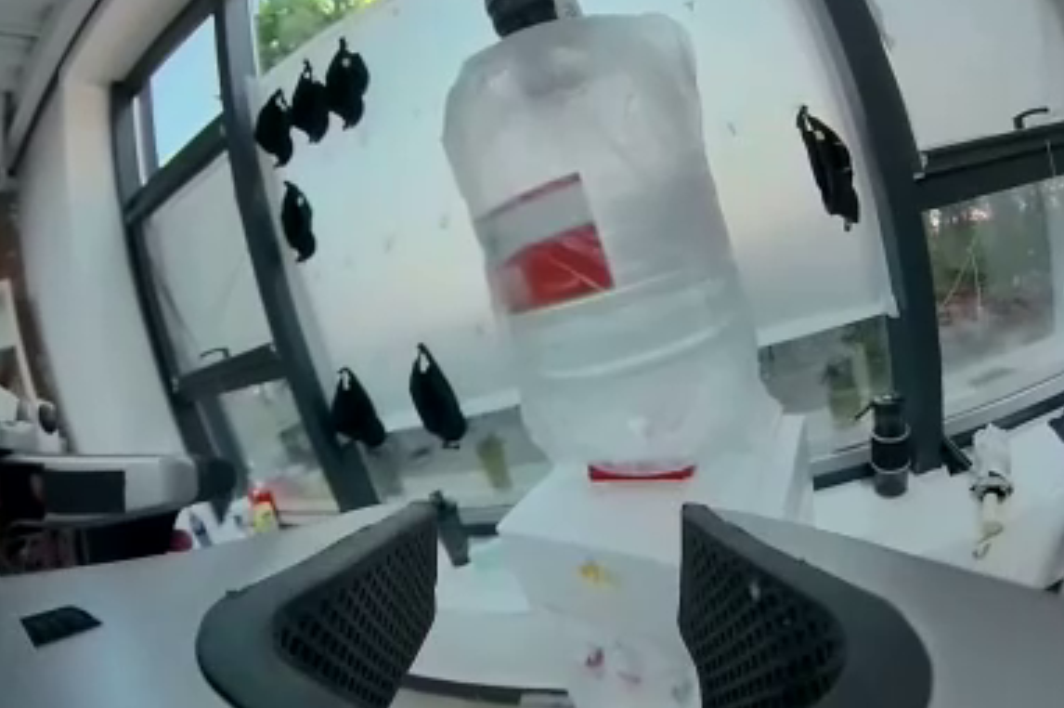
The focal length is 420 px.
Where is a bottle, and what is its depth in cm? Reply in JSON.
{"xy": [572, 124], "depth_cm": 33.2}
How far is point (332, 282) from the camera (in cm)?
121.6
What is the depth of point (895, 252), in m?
0.767
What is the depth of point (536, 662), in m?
0.849
